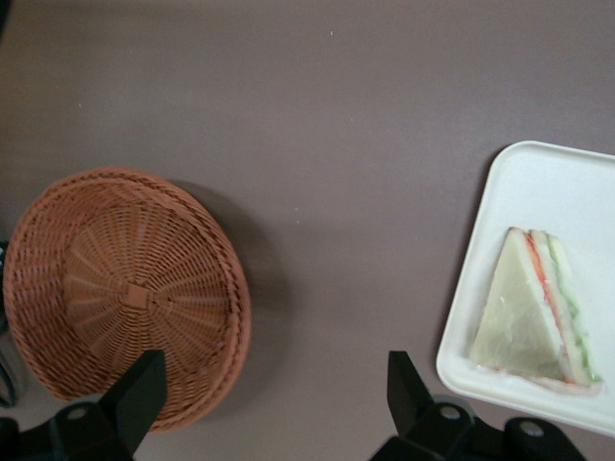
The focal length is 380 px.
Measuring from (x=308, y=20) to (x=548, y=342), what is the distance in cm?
37.7

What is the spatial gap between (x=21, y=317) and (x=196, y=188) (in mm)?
256

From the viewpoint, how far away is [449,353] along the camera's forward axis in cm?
40.5

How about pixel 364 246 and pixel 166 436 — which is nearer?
pixel 364 246

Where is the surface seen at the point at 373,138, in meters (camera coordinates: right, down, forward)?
(0.069, -0.096, 0.397)

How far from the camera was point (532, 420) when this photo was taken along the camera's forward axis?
97 mm

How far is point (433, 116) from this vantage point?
15.14 inches

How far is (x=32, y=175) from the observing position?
0.469 metres

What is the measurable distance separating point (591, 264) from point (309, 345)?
0.302 meters

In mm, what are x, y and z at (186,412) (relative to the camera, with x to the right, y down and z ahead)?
(-130, 197, 404)

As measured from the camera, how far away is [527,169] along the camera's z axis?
0.374 meters

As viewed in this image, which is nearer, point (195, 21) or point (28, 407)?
point (195, 21)

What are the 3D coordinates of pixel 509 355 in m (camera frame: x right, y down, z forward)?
(0.186, 0.115, 0.346)

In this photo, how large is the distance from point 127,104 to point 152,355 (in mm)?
386

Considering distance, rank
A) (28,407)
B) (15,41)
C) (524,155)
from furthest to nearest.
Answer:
(28,407), (15,41), (524,155)

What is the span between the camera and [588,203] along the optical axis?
368mm

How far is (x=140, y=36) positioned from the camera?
427 mm

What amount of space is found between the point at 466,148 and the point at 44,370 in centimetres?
53.3

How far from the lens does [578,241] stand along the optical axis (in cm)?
37.3

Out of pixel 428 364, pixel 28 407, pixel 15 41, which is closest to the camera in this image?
pixel 428 364

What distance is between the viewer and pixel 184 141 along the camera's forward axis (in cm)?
43.1

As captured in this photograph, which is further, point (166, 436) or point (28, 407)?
point (28, 407)

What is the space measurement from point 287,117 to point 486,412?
38.7cm
